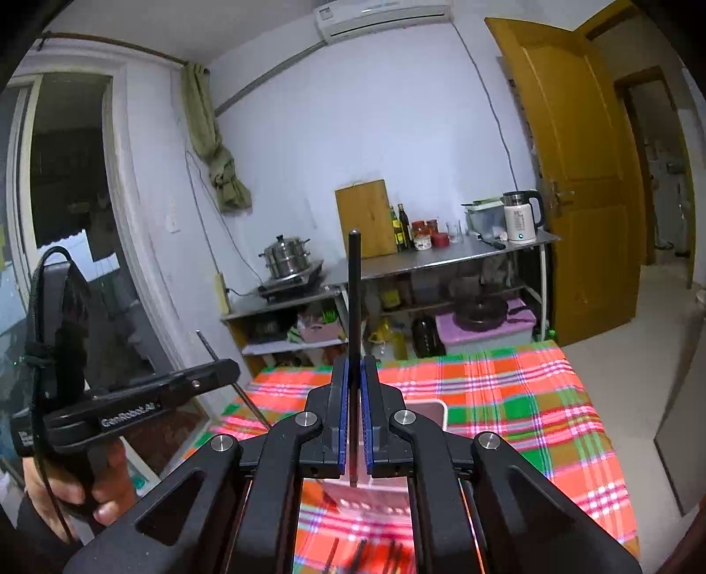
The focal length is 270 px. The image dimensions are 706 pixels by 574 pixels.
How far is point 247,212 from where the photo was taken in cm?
171.8

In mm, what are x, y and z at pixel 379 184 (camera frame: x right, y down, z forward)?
(164, -646, 1474)

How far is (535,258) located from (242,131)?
6.582 ft

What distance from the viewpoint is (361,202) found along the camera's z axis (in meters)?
1.535

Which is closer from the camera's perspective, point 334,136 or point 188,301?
point 188,301

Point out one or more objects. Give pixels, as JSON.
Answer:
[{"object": "black chopstick", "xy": [354, 287]}]

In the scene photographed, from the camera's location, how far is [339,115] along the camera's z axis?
1391 mm

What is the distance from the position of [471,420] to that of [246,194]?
1784 millimetres

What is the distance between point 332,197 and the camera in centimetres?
159.8

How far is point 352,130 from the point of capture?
1420 millimetres

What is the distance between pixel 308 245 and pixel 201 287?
2.400 ft

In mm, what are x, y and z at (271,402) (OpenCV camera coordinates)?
(-182, 242, 569)

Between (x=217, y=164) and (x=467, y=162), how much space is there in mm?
1558

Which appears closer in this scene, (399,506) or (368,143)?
(399,506)

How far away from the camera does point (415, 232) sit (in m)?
1.516

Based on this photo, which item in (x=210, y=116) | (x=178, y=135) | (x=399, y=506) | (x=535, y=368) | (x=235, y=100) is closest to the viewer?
(x=399, y=506)

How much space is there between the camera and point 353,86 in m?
1.302

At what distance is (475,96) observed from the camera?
1.179 metres
